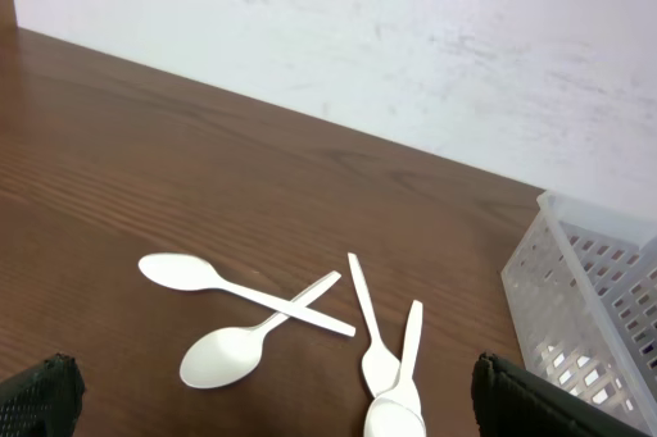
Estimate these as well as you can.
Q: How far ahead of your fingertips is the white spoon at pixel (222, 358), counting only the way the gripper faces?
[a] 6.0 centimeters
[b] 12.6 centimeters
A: b
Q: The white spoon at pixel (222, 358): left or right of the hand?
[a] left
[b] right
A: a
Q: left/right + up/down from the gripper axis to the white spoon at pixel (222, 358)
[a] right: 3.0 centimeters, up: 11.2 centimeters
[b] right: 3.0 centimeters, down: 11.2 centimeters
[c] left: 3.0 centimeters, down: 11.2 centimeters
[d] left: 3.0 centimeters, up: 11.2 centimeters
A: c
